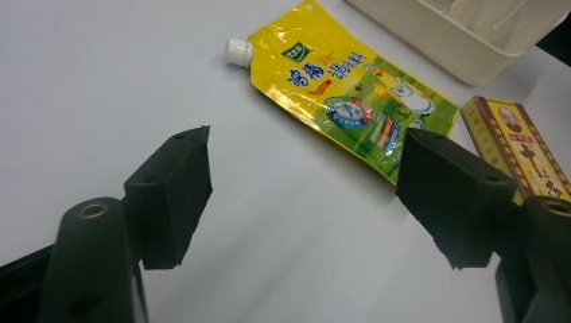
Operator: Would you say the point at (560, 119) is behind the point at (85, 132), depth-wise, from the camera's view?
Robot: Yes.
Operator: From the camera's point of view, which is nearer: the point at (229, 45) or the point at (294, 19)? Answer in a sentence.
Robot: When the point at (229, 45) and the point at (294, 19) are compared by distance to the camera, the closer is the point at (229, 45).
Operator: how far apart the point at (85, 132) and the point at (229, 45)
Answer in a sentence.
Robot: Going straight from the point at (85, 132) to the point at (229, 45) covers 128mm.
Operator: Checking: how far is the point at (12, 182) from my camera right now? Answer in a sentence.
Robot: In camera coordinates, the point at (12, 182) has a depth of 168mm.
